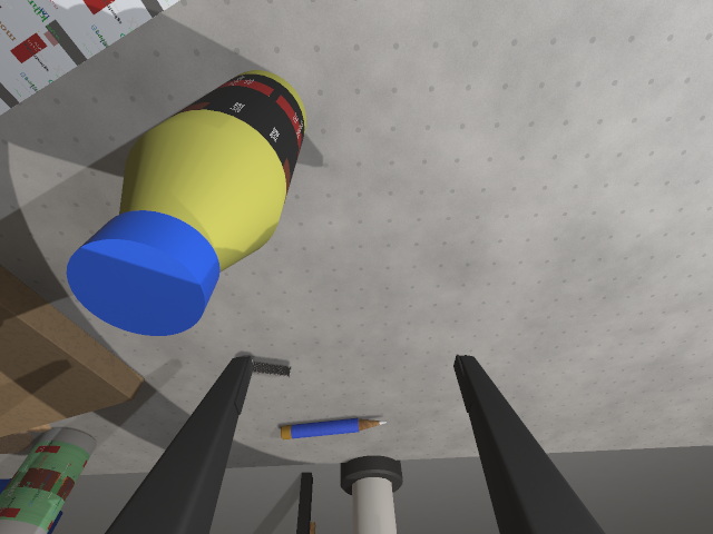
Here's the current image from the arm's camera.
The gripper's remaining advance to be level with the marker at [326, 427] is 135 mm.
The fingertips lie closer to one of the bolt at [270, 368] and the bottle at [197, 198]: the bottle.
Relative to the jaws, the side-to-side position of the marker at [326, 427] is 33 mm to the left.
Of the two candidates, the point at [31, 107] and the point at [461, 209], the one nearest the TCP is the point at [461, 209].
